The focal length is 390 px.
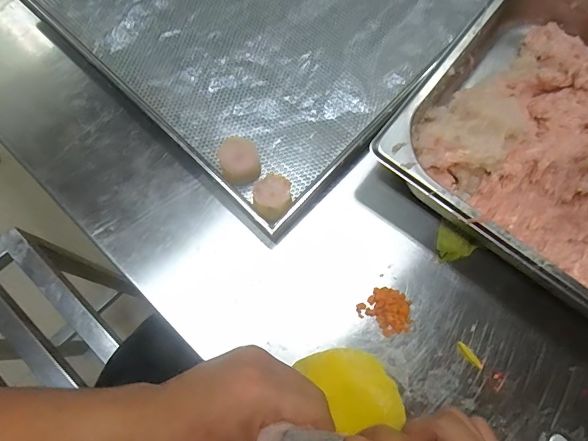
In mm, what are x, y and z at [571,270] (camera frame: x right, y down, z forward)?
(246, 45, 348)

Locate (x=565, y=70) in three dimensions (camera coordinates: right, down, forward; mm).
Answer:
(288, -160, 415)

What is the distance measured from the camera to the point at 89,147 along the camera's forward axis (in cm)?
41.5

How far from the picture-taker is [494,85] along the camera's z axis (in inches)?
17.41

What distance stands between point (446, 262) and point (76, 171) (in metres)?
0.386

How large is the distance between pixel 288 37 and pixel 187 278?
299 mm

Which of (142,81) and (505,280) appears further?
(142,81)

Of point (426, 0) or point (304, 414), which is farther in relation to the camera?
point (426, 0)

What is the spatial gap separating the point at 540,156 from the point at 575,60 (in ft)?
0.438

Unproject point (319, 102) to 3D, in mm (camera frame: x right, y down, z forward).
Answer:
(28, -131, 436)

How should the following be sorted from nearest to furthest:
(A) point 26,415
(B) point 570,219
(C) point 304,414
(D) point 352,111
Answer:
(C) point 304,414, (A) point 26,415, (B) point 570,219, (D) point 352,111

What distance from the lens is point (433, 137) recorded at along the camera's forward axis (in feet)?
1.285

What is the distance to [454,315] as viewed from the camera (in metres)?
0.372

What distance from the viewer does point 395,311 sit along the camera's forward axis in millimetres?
361

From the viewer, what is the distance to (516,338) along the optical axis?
0.368 meters

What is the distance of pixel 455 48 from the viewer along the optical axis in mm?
381

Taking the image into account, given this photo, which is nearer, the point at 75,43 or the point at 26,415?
the point at 26,415

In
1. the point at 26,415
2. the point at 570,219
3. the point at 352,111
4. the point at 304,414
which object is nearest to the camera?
the point at 304,414

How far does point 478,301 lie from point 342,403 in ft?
0.530

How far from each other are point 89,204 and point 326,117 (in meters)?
0.262

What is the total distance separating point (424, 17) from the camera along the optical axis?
0.463m

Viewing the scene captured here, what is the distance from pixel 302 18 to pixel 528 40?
0.864 feet

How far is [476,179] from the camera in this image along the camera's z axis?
1.291 ft
